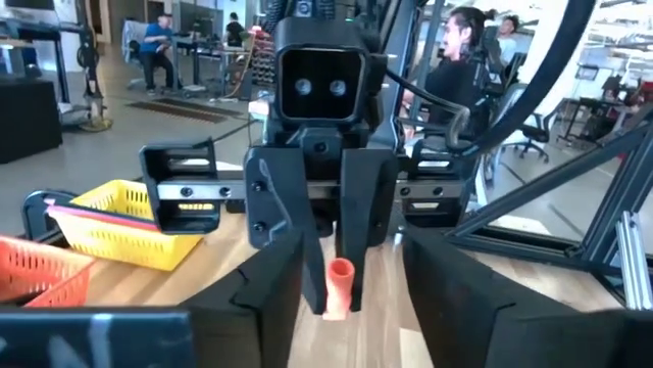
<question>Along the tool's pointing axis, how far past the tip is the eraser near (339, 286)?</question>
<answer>Roughly 0.006 m</answer>
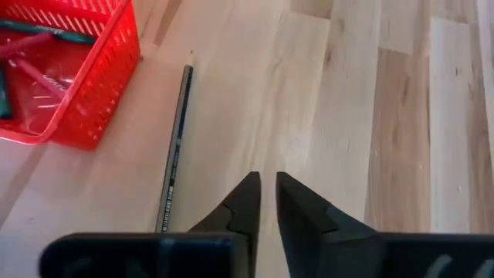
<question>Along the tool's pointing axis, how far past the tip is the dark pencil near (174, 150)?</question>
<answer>Roughly 0.069 m</answer>
